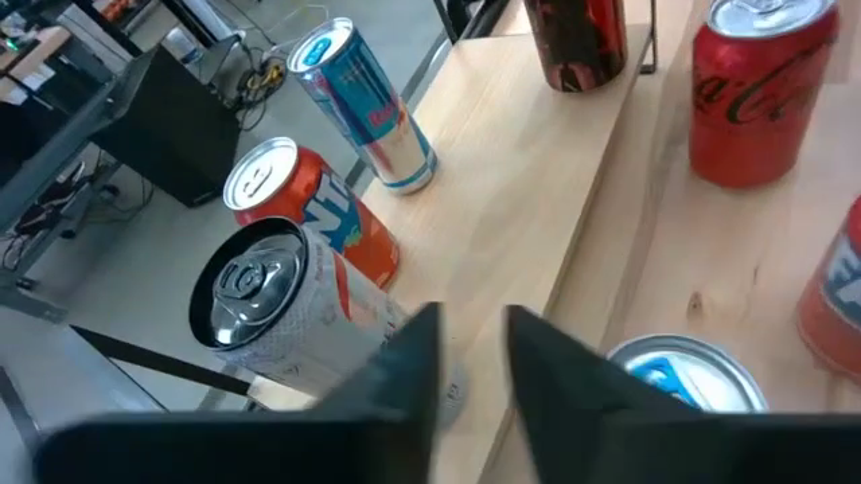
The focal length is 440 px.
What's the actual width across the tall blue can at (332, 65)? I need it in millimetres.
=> 48 millimetres
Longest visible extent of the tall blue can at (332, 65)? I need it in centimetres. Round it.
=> 14 centimetres
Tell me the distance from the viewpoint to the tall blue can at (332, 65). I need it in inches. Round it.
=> 11 inches
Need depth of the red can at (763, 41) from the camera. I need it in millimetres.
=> 216 millimetres
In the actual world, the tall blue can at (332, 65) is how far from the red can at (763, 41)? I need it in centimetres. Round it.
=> 24 centimetres
